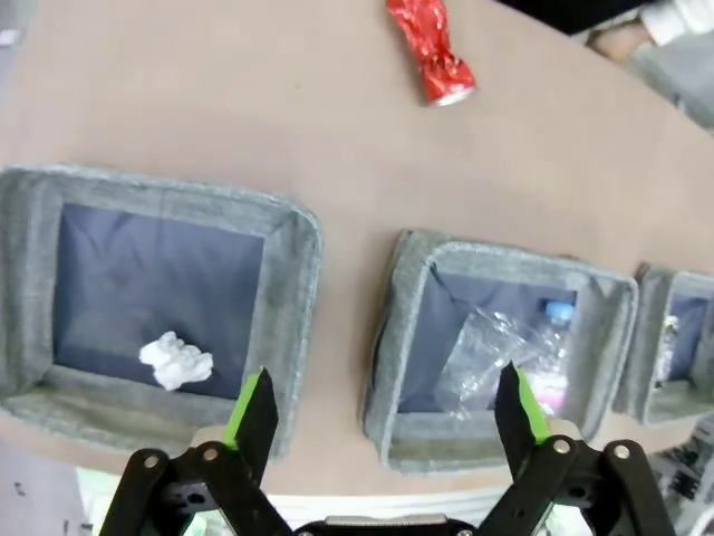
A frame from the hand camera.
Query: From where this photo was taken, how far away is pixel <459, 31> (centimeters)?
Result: Approx. 37.4 cm.
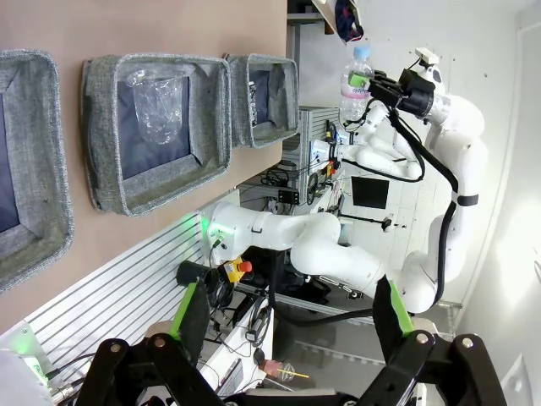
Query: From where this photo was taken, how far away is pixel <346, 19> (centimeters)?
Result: Approx. 210.5 cm.
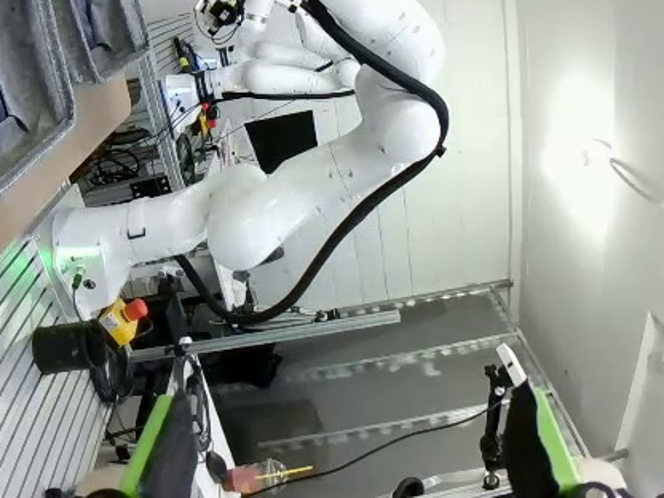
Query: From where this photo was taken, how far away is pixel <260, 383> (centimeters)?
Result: Approx. 372.1 cm.
